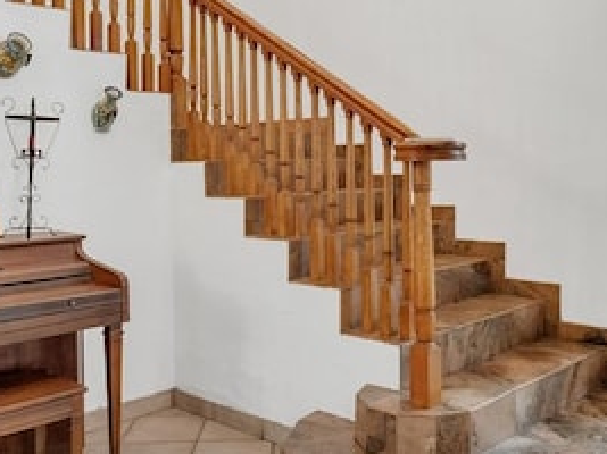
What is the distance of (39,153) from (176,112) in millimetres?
718

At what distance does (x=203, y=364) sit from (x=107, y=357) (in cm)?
85

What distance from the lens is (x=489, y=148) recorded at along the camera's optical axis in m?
3.60

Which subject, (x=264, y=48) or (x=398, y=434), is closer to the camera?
(x=398, y=434)

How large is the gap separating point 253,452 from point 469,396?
3.40 feet

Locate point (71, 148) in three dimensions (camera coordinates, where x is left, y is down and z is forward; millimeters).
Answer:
(1091, -377, 3339)

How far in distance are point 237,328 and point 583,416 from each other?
1537mm

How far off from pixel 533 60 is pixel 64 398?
255 cm

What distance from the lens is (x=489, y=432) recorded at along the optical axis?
2633 millimetres

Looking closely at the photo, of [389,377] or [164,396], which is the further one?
[164,396]

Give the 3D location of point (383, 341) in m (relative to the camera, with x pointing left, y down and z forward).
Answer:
(-0.30, 0.43, 2.74)

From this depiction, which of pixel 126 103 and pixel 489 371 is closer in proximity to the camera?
pixel 489 371

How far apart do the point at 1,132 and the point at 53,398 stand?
125cm

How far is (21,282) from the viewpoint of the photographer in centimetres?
271

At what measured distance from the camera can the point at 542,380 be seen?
2.87 meters

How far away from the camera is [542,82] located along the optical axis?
3373mm

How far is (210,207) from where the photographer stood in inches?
137

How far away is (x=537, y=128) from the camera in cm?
341

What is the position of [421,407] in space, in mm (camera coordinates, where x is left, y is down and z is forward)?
(-414, 623, 2557)

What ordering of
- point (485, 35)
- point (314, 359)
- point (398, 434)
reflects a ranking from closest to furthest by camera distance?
1. point (398, 434)
2. point (314, 359)
3. point (485, 35)

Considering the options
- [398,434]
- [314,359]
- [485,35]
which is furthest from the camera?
[485,35]

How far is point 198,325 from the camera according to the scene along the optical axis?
363cm

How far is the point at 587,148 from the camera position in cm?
324
